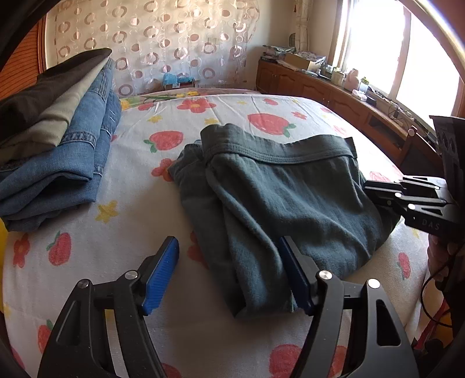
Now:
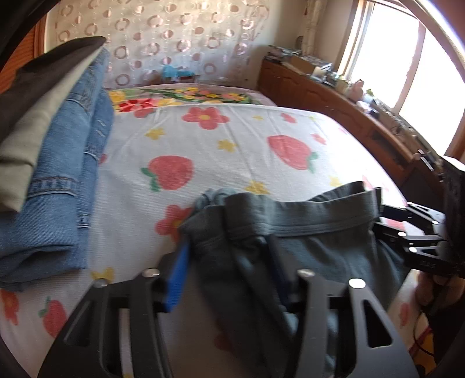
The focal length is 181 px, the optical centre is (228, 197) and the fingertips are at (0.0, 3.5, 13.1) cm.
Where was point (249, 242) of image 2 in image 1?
[214, 160]
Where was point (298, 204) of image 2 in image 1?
[264, 140]
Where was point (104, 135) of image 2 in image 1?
[115, 121]
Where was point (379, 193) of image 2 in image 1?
[350, 141]
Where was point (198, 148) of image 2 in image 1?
[188, 125]
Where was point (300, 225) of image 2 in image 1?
[267, 154]
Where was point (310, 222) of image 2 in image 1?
[275, 155]
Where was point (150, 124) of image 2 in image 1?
[151, 113]
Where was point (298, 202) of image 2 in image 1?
[265, 139]
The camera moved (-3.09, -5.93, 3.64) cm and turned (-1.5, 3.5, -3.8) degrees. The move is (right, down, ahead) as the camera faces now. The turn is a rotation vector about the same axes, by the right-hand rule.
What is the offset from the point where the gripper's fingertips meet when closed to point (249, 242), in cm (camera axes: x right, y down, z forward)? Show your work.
In image 1: (214, 160)
Lens distortion: small
Without the rotation = (214, 160) rotated by (1.5, -3.5, 3.8) degrees = (205, 154)
Disparity in y = 154 − 242 = -88 px
Pixels from centre = 154 − 197 = -43 px
Depth = (focal length × move down − pixels from centre × move ahead) ÷ disparity = (181 × (-5.93) − (-43) × 3.64) ÷ (-88) = (-1073.33 − (-156.52)) ÷ (-88) = -916.81 ÷ (-88) = 10.4 cm
Right of the camera = (x − centre x) × depth ÷ focal length = (249 − 228) × 10.4 ÷ 181 = 1.2 cm
Down from the camera = (y − centre y) × depth ÷ focal length = (242 − 197) × 10.4 ÷ 181 = 2.6 cm
From the fingertips = (right, down, depth) − fingertips = (1.2, 2.6, 10.4) − (0.0, 3.5, 13.1) = (1.2, -0.9, -2.7) cm
Between the fingers? maybe
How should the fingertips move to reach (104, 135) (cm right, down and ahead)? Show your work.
In image 1: (115, 121)
Lens distortion: too large to triangulate
Estimated depth ≈ 16.7 cm
Right of the camera ≈ -14.6 cm
Down from the camera ≈ -7.3 cm
From the fingertips = (right, down, depth) − fingertips = (-14.6, -7.3, 16.7) − (0.0, 3.5, 13.1) = (-14.6, -10.8, 3.6) cm
Between the fingers? no
